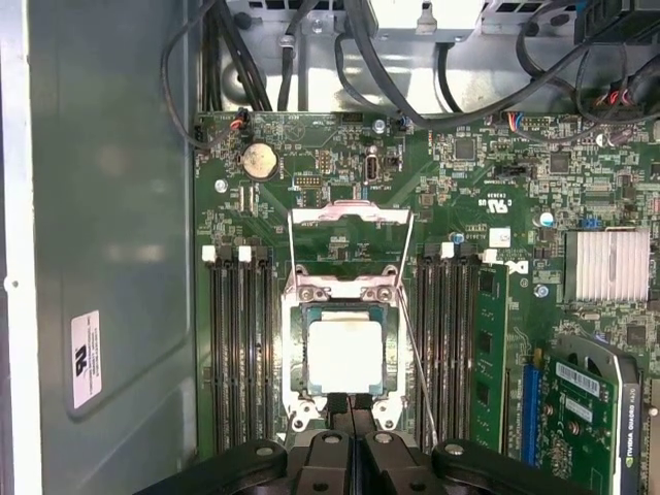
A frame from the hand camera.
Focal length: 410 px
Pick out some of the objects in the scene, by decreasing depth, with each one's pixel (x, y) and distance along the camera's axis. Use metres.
- black cable: [288, 71], 0.256 m
- black cable: [205, 46], 0.255 m
- black cable: [443, 48], 0.248 m
- green computer motherboard: [477, 218], 0.247 m
- black cable: [349, 88], 0.247 m
- black cable: [230, 32], 0.245 m
- metal CPU socket bracket: [386, 289], 0.242 m
- silver aluminum heatsink: [609, 265], 0.240 m
- black cable: [527, 64], 0.230 m
- black cable: [175, 119], 0.207 m
- black cable: [364, 43], 0.178 m

